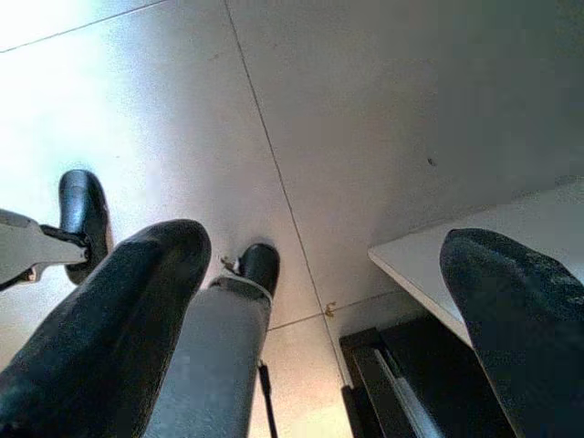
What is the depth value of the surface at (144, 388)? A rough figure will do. That's 7 centimetres.
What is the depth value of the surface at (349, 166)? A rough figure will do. That's 66 centimetres.
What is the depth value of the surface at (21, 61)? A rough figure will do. That's 61 centimetres.
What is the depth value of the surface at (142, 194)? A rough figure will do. That's 65 centimetres.
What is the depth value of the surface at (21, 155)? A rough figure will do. That's 63 centimetres.
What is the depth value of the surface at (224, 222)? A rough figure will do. That's 66 centimetres.
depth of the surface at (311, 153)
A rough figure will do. The camera is 66 centimetres from the surface at (311, 153).
